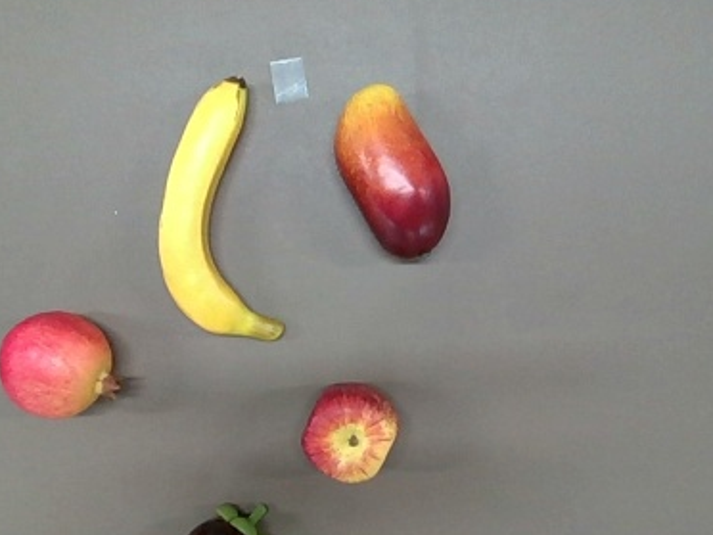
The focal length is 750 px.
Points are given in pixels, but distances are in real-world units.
The estimated distance from the spot at (472, 104) to the spot at (675, 269) is 19.4 centimetres.
The photo places the spot at (675, 269) at a depth of 56.1 centimetres.
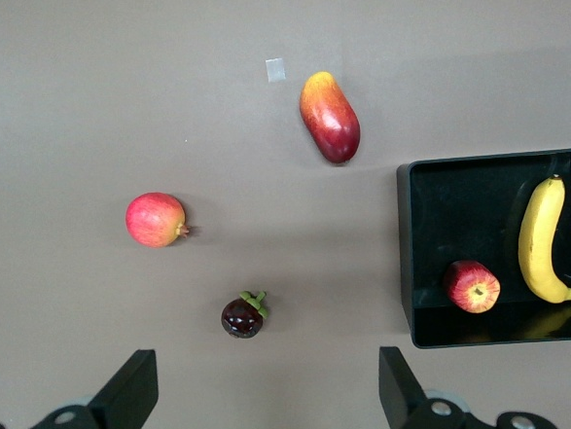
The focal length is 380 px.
The estimated distance from the spot at (413, 380) to the spot at (89, 283) is 59.5 centimetres.
The photo places the spot at (375, 403) at a depth of 60.5 centimetres.
